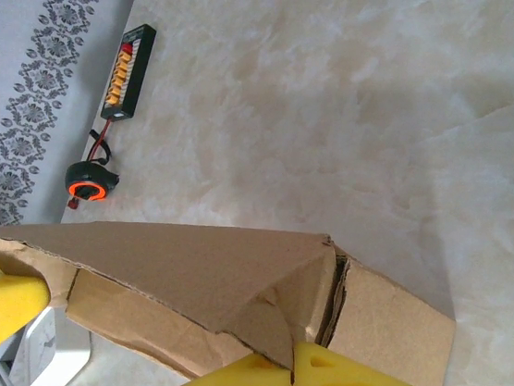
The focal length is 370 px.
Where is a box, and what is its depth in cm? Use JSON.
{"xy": [191, 296], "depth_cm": 8.0}
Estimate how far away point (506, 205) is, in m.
0.22
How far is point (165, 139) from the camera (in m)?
0.46
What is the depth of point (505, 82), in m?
0.23
